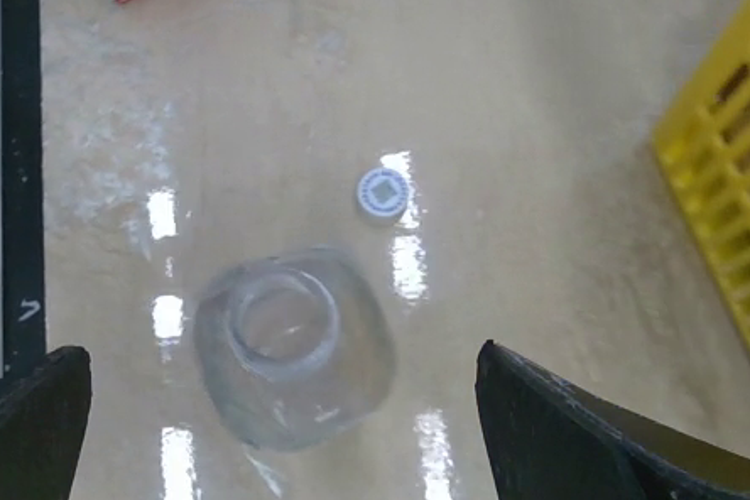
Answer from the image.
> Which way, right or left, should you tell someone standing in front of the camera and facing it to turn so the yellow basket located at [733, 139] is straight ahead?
Left
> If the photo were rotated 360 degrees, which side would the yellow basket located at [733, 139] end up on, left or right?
Right
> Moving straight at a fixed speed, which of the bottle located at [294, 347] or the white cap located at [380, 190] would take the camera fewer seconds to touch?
The bottle
